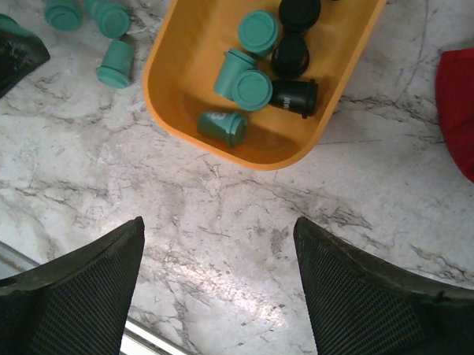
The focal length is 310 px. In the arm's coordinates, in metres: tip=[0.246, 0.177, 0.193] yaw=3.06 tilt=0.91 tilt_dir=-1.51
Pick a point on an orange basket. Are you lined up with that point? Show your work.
Orange basket: pixel (200, 27)
Spot straight below the gripper: (250, 210)
Error right in the picture ≈ -0.047 m
Error up in the picture ≈ 0.188 m
Picture right, in the arm's axes = (cos(yaw), sin(yaw)) = (cos(3.06), sin(3.06)) = (-0.997, 0.082)
Picture up, in the arm's axes = (-sin(yaw), cos(yaw)) = (-0.082, -0.997)
Move = error right × picture right + error up × picture up = -0.047 × (-0.997, 0.082) + 0.188 × (-0.082, -0.997) = (0.031, -0.191) m
Goal = tip + move = (0.246, 0.177) + (0.031, -0.191) = (0.277, -0.014) m
Length of the move = √(0.031² + (-0.191)²) = 0.193 m
Lined up (within 0.02 m)? 0.193 ≥ 0.02, so no
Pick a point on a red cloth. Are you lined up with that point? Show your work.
Red cloth: pixel (455, 72)
Spot straight below the gripper: (250, 210)
Error right in the picture ≈ 0.185 m
Error up in the picture ≈ 0.125 m
Picture right, in the arm's axes = (cos(yaw), sin(yaw)) = (cos(3.06), sin(3.06)) = (-0.997, 0.082)
Picture up, in the arm's axes = (-sin(yaw), cos(yaw)) = (-0.082, -0.997)
Move = error right × picture right + error up × picture up = 0.185 × (-0.997, 0.082) + 0.125 × (-0.082, -0.997) = (-0.195, -0.109) m
Goal = tip + move = (0.246, 0.177) + (-0.195, -0.109) = (0.051, 0.068) m
Length of the move = √((-0.195)² + (-0.109)²) = 0.223 m
Lined up (within 0.02 m)? 0.223 ≥ 0.02, so no
